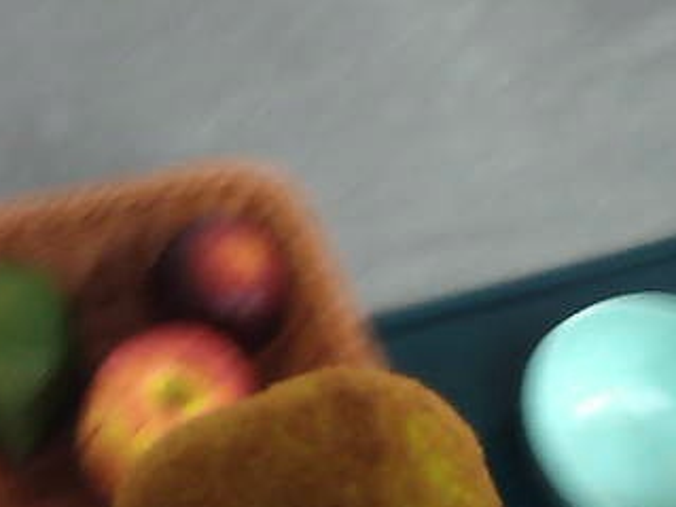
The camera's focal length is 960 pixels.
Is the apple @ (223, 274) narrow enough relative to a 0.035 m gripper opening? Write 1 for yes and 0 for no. 0
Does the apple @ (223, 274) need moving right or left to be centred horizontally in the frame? right
